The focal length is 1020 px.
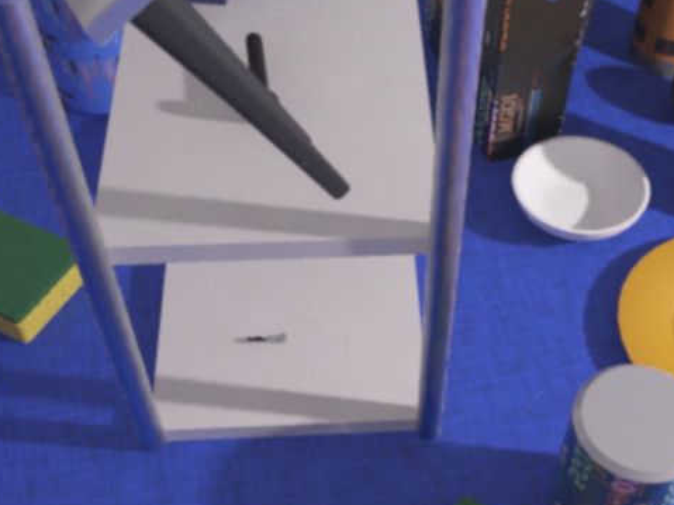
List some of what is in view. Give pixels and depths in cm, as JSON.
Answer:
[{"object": "can", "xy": [626, 462], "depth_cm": 51.1}, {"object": "box", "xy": [526, 17], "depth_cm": 71.2}]

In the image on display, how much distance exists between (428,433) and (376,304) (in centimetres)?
10.7

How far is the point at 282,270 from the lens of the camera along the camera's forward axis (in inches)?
28.66

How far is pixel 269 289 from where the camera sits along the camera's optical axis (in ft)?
2.353

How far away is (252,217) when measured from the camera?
52.3cm

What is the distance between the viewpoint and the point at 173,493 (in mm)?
630

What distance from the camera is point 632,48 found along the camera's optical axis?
35.05 inches

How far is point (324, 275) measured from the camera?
0.724 meters

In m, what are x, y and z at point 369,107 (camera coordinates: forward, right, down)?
(0.576, 0.018, -0.081)

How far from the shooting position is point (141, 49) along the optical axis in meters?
0.614

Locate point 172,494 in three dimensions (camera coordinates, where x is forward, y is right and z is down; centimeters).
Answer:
(62.9, -10.2, 15.0)

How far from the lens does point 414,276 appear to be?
0.721 meters
